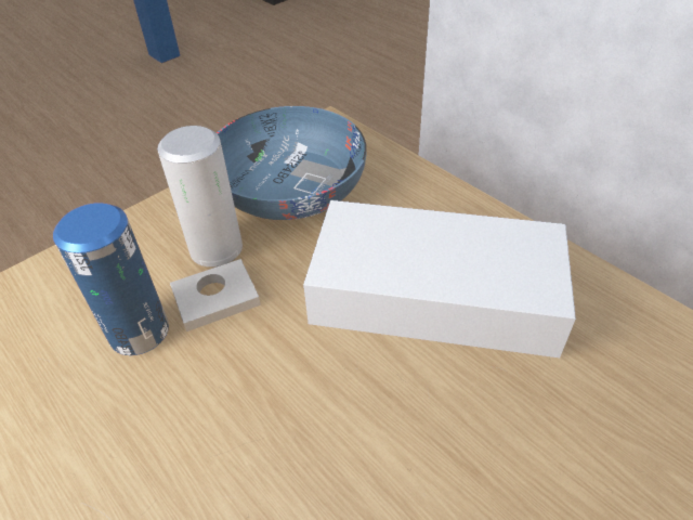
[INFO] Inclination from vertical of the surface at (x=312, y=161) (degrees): 90
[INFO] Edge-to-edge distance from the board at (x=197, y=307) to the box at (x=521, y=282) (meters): 0.05
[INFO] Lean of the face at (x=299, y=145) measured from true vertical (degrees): 52
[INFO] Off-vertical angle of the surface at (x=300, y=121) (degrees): 17
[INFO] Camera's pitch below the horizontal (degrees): 46
